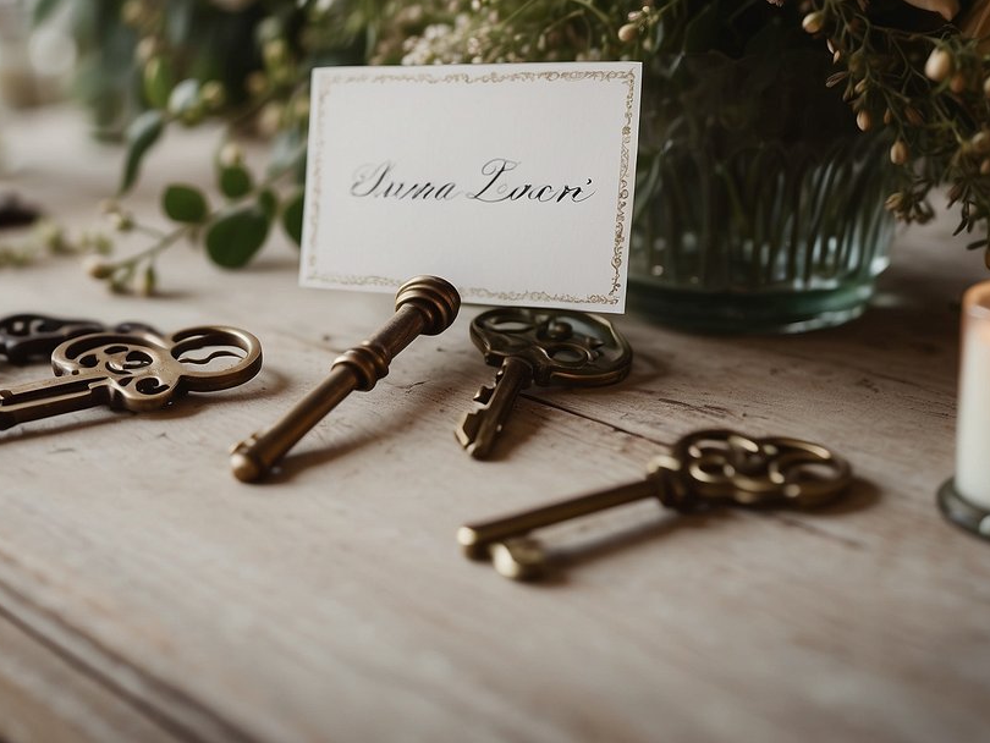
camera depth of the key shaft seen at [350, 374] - 51.6 cm.
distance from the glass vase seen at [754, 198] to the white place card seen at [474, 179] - 8.1 cm.
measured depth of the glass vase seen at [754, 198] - 56.9 cm.
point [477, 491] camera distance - 48.5 cm.
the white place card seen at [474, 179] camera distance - 56.4 cm.
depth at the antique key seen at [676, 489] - 47.3 cm.
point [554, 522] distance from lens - 46.0 cm.
